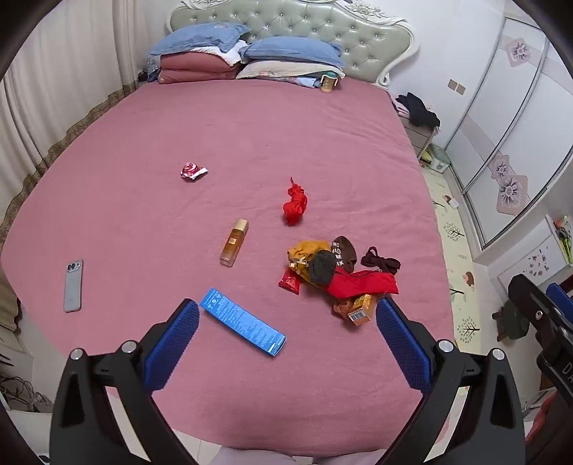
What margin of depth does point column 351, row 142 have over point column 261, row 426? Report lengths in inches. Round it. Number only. 20
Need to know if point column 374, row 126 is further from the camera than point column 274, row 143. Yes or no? yes
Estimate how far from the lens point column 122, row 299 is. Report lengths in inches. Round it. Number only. 16
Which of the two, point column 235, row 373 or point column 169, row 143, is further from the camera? point column 169, row 143
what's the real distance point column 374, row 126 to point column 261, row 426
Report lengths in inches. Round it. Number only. 49
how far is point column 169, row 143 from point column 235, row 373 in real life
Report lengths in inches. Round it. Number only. 32
